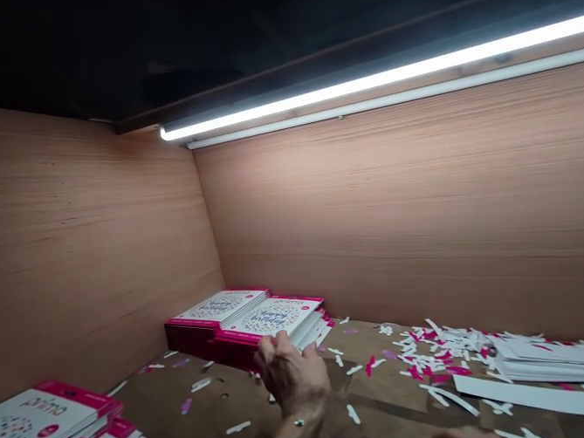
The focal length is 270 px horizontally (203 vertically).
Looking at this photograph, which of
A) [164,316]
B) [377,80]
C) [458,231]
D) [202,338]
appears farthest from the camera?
[164,316]

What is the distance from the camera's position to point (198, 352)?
555mm

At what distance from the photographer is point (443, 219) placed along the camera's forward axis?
449 mm

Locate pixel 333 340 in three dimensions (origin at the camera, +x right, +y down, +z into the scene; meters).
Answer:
(0.082, 0.320, 0.562)

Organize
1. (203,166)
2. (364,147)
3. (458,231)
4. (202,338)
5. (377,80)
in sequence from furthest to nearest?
(203,166), (202,338), (364,147), (458,231), (377,80)

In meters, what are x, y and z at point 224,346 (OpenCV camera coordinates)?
(-0.123, 0.306, 0.514)

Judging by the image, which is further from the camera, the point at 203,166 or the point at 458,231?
the point at 203,166

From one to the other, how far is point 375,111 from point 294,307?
1.779 feet

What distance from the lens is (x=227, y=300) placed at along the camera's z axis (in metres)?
0.65

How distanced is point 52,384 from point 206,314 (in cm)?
24.9

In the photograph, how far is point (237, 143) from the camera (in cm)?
61.5

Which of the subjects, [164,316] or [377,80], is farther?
[164,316]

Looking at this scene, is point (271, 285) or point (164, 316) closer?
point (164, 316)

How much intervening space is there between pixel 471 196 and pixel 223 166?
511 millimetres

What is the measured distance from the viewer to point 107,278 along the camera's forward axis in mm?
501

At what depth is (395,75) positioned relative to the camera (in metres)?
0.32

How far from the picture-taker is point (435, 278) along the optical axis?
495 millimetres

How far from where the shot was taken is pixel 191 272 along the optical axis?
0.66 meters

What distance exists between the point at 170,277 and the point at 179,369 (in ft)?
0.74

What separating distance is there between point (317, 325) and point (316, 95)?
1.901 feet

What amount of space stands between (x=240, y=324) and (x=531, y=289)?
19.96 inches

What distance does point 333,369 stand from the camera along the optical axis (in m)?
0.48

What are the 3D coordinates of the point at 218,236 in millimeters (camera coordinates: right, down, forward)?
(-193, 58, 720)
